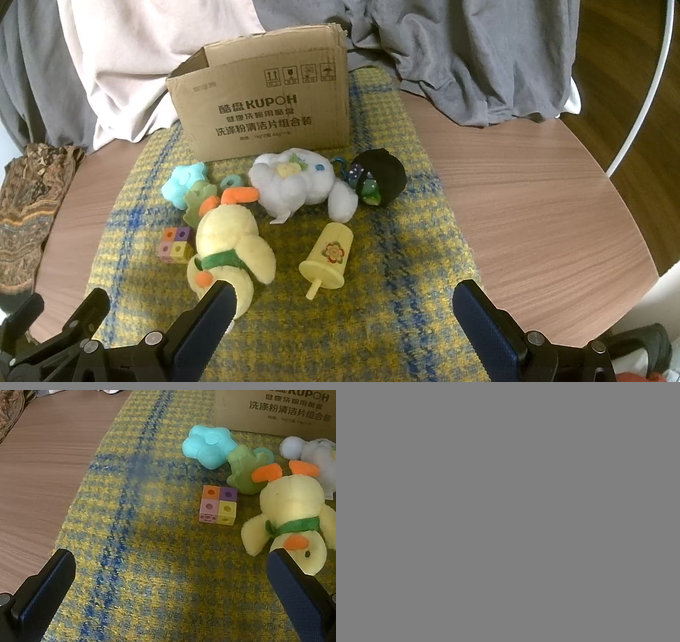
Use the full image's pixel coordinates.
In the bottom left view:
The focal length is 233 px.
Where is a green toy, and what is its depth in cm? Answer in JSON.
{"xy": [243, 470], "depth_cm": 26.0}
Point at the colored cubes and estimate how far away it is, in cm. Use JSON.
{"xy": [218, 504], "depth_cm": 25.1}
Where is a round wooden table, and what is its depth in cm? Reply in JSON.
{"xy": [30, 462], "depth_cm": 37.1}
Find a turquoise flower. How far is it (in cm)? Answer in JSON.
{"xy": [208, 447], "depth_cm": 30.6}
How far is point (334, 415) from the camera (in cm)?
27.7
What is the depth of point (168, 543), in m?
0.245
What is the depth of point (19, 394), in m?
0.537
